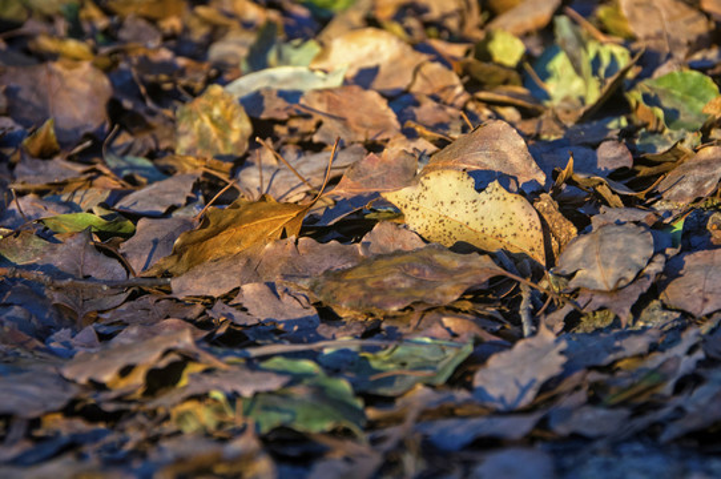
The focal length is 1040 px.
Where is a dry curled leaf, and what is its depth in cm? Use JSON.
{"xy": [470, 214], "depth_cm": 40.9}
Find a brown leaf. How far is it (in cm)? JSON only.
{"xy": [403, 280], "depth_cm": 38.0}
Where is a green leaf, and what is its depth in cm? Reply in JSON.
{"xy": [402, 366], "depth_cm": 36.0}
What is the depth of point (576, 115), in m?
0.51
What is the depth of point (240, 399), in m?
0.34
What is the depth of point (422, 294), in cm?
37.2
